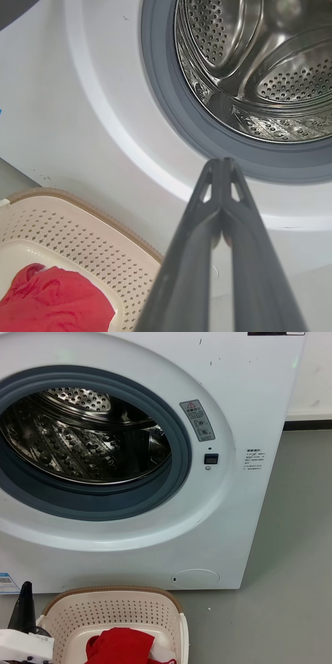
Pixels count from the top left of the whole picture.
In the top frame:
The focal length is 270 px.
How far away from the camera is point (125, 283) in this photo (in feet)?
1.686

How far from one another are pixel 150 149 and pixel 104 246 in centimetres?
18.4

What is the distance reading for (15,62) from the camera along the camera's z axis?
381 mm

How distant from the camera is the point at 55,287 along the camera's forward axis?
1.414ft

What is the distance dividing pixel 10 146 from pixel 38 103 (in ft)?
0.415

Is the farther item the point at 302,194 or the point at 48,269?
the point at 48,269

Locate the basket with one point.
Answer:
(61, 230)

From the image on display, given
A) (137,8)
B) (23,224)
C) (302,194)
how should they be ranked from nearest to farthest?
(137,8) → (302,194) → (23,224)

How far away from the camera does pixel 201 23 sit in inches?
24.88

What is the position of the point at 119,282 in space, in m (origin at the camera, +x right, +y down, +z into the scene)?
(-0.079, 0.203, 0.519)

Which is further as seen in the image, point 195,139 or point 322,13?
point 322,13

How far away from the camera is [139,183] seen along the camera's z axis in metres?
0.445

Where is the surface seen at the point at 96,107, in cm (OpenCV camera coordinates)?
(-8.9, -7.7, 38.3)

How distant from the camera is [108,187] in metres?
0.479

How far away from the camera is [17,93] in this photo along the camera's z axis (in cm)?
41.6

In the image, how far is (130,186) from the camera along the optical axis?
457mm

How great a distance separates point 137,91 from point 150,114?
35mm

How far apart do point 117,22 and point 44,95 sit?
0.148 meters
